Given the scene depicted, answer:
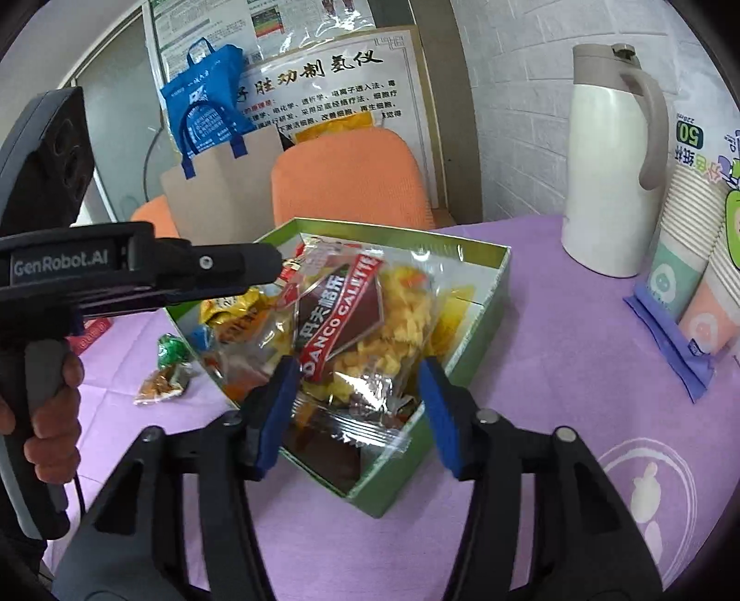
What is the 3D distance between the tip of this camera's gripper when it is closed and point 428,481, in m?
0.09

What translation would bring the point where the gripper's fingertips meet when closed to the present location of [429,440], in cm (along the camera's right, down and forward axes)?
(4.1, 5.0, 1.6)

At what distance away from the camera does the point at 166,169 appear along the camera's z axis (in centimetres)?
93.7

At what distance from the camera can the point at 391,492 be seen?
0.413 ft

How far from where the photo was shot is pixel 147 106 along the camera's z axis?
749 millimetres

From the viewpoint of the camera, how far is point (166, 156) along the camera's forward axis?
90.2 cm

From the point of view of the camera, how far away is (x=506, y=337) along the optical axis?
0.702 feet

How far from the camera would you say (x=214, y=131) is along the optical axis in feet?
2.35

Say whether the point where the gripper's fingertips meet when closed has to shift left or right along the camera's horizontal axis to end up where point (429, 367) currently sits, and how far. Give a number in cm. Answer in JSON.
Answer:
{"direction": "right", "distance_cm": 2.8}

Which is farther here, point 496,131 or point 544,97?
point 496,131

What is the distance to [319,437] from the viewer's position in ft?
0.58

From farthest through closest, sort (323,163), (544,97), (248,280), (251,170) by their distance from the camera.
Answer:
(251,170), (323,163), (544,97), (248,280)

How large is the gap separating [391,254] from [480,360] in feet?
0.46

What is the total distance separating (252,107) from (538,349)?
1.04m

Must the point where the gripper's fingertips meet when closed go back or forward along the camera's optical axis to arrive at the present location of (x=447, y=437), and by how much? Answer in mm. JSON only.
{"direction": "back", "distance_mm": 54}

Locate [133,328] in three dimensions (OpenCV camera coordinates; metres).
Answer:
(-0.378, 0.063, 0.370)

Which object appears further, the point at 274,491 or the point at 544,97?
the point at 544,97

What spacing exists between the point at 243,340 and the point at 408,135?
2.969 feet

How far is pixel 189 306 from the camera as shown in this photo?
0.913ft

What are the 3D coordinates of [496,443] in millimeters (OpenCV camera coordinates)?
(38, 41, 62)

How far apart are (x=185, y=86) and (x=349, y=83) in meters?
0.56

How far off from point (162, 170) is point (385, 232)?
118.7cm

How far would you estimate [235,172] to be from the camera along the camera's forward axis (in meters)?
0.69

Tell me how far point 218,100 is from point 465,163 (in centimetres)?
83.7

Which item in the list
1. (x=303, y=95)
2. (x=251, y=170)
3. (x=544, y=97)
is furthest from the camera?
(x=303, y=95)

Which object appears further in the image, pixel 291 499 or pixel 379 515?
pixel 291 499

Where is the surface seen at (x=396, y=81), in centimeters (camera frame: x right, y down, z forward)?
(12.6, -66.6, 72.0)
